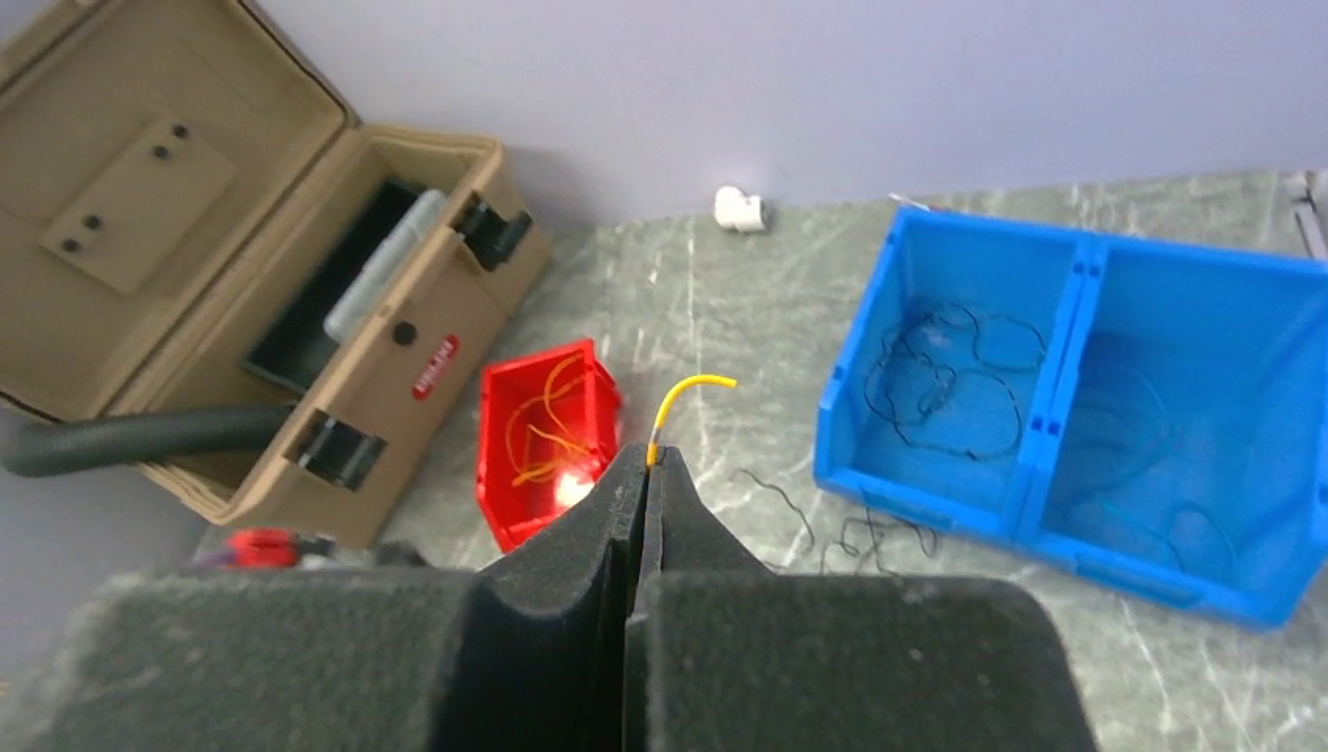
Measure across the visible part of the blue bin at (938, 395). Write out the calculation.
Physical span ≈ 24.8 cm
Edges: (908, 518), (984, 219)
Span in the image = √((984 − 908)² + (518 − 219)²) = 309 px
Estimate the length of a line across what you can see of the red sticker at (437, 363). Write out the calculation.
Physical span ≈ 7.7 cm
Edges: (417, 398), (455, 335)
Span in the image = √((455 − 417)² + (398 − 335)²) = 74 px
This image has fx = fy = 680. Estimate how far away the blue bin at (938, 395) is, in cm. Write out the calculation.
Distance from the camera = focal length × physical span / span in the image = 680 × 24.8 / 309 = 54.6 cm
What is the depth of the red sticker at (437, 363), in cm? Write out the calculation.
Distance from the camera = focal length × physical span / span in the image = 680 × 7.7 / 74 = 70.8 cm
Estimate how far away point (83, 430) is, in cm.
60.0
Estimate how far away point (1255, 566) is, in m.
0.443
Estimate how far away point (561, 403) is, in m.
0.722
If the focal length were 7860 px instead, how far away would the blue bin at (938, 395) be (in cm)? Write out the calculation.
Distance from the camera = focal length × physical span / span in the image = 7860 × 24.8 / 309 = 630.8 cm
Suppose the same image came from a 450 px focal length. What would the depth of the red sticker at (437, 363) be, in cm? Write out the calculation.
Distance from the camera = focal length × physical span / span in the image = 450 × 7.7 / 74 = 46.8 cm
